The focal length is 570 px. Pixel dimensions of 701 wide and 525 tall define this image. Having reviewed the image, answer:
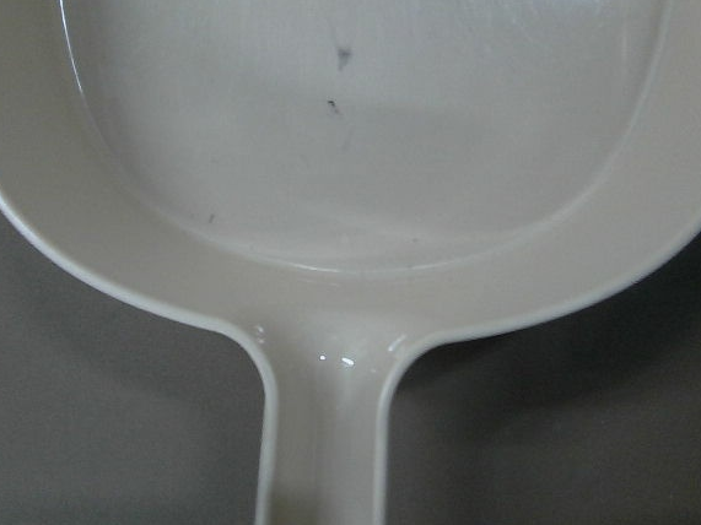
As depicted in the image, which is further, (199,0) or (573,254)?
(199,0)

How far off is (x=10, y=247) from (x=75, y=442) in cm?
7.2

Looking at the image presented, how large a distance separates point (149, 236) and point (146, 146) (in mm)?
33

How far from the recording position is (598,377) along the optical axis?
196 millimetres

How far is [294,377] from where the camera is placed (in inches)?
6.88

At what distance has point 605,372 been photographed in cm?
19.6

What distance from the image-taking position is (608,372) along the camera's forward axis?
0.196 meters

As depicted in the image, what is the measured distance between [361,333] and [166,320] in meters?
0.071

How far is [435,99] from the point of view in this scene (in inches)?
7.58

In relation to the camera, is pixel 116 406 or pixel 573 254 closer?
pixel 573 254

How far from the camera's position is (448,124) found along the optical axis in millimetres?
193

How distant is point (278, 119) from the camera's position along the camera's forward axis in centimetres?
19.3

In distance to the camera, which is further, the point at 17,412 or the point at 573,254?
the point at 17,412

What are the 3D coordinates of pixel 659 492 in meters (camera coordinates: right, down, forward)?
(0.105, 0.079, 0.196)

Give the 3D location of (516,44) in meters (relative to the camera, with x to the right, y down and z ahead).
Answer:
(0.055, -0.073, 0.192)

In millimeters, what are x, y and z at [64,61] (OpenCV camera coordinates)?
(-98, -69, 193)

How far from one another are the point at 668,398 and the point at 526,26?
0.440 ft

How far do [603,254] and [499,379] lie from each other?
58 millimetres

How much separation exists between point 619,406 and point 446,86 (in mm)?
123

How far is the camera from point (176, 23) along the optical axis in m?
0.193

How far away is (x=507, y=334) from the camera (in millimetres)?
196
